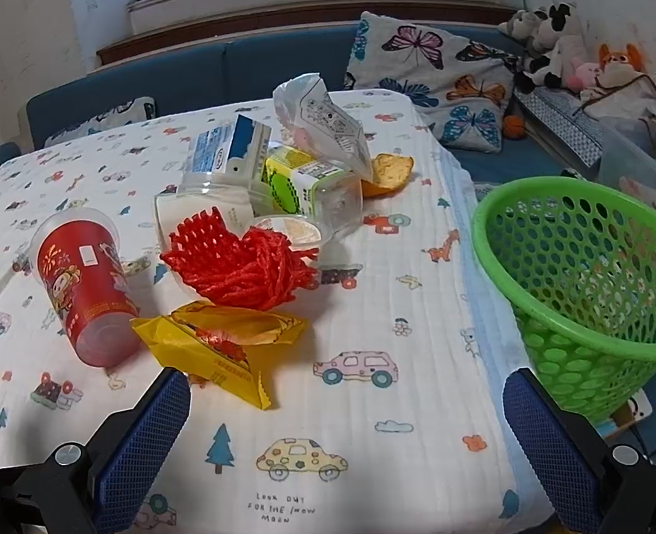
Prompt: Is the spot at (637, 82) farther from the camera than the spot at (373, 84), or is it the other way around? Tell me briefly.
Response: The spot at (373, 84) lies farther out.

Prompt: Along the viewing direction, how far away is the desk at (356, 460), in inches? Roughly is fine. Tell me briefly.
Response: 8 inches.

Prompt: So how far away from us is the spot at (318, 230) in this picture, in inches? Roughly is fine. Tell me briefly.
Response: Close to 13 inches.

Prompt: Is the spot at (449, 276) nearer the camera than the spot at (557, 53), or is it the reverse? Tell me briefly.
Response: The spot at (449, 276), it seems.

